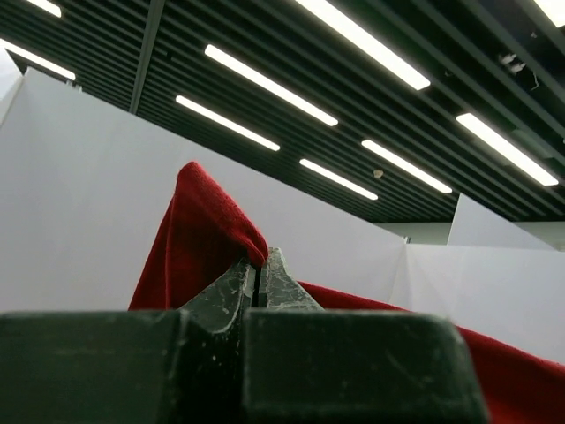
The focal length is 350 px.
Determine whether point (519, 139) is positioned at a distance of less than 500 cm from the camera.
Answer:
Yes.
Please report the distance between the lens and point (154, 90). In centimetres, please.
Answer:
About 323.6 cm.
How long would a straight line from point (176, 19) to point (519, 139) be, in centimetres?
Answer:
About 256.6 cm.
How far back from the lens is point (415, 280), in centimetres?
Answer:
About 115.9 cm.
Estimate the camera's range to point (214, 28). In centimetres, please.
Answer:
About 230.2 cm.
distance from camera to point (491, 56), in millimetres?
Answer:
About 1843 mm.
